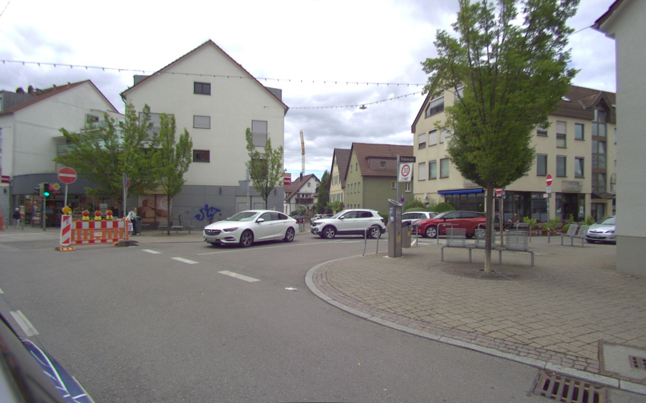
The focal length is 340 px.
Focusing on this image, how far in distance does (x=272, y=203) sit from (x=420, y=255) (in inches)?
781

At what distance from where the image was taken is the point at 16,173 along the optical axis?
3196 cm

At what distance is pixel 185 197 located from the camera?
27.5 metres

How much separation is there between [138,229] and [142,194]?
13.6 ft

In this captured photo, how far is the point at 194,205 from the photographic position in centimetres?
2767

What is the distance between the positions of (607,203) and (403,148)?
77.3ft

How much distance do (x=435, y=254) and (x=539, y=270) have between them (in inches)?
138

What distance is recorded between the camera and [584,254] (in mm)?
10885

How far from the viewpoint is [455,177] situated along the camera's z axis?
2905 centimetres

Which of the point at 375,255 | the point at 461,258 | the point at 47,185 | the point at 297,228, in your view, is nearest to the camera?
the point at 461,258

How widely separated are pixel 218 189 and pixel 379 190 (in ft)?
72.1

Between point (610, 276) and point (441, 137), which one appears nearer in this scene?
point (610, 276)

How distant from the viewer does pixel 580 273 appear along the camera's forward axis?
731 cm

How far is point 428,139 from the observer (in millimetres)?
32678

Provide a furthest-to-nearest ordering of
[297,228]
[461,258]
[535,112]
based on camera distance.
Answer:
1. [297,228]
2. [461,258]
3. [535,112]

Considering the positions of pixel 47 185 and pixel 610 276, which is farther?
pixel 47 185

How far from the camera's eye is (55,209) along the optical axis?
3631cm

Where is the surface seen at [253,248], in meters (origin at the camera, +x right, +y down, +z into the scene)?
(-2.50, 1.82, 13.02)

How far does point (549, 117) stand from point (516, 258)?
447cm

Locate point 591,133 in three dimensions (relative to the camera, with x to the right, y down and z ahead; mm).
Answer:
(23802, -5648, 29194)

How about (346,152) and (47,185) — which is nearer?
(47,185)

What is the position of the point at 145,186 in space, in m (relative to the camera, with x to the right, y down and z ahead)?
(-11.60, -0.88, 22.55)

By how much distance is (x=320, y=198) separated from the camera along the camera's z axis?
62.1 metres
